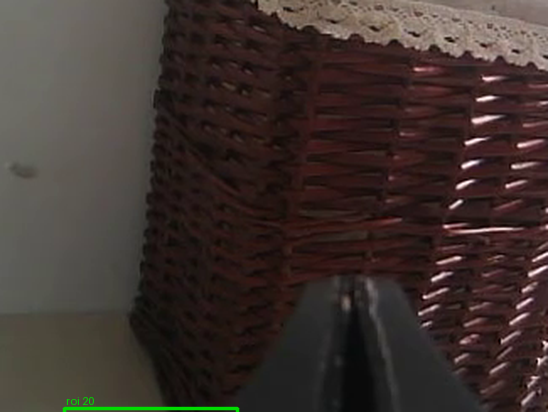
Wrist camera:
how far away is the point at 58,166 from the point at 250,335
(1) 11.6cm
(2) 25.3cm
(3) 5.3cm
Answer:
(2)
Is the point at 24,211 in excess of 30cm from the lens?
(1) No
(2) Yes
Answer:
(2)
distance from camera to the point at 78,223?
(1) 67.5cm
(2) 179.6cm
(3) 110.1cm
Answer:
(1)
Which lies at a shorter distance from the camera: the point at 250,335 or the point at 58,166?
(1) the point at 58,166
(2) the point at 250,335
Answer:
(2)
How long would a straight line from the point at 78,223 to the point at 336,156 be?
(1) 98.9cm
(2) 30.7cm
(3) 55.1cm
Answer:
(2)
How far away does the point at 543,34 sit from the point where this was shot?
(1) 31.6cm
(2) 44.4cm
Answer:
(2)
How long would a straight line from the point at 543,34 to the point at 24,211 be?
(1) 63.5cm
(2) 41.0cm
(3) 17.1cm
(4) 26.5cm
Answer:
(2)
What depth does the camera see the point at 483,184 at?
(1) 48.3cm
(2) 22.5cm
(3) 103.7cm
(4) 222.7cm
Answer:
(1)
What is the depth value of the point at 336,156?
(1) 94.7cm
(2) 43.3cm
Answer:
(2)
